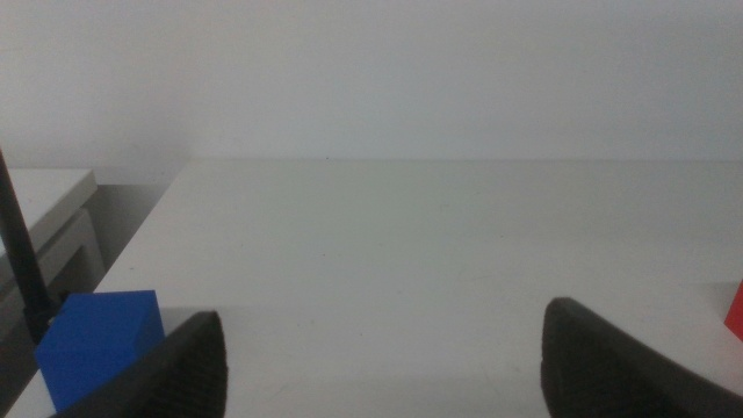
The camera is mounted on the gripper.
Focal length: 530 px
Only counting the approach direction, the blue cube seen at <105, 331> is forward of the fingertip plane by 0.157 metres.
Horizontally, the blue cube seen at <105, 331> is offset from the gripper to the left.
